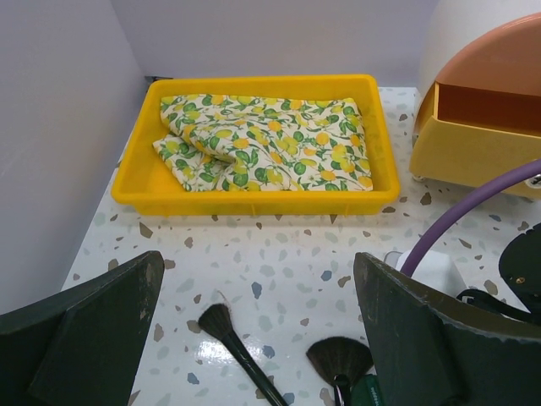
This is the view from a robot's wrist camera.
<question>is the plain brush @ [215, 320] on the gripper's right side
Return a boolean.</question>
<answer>False</answer>
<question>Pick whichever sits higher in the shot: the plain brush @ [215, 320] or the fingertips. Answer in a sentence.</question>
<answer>The fingertips are higher in the shot.</answer>
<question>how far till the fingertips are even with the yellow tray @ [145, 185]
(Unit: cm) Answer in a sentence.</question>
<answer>Ignoring sideways offset, the yellow tray @ [145, 185] is ahead of the fingertips along the gripper's pointing direction by 27.4 centimetres.</answer>
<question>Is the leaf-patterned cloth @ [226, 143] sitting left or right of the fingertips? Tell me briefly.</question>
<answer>The leaf-patterned cloth lies to the gripper's left.</answer>
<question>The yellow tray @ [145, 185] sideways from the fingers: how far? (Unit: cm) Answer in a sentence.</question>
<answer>The horizontal offset in the image from the tool tip to the yellow tray @ [145, 185] is 18.6 centimetres to the left.</answer>
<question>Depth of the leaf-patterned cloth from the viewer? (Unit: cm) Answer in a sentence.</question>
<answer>By my estimate, the leaf-patterned cloth is 45.3 centimetres from the camera.</answer>
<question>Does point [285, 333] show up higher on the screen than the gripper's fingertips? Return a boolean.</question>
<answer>False.</answer>
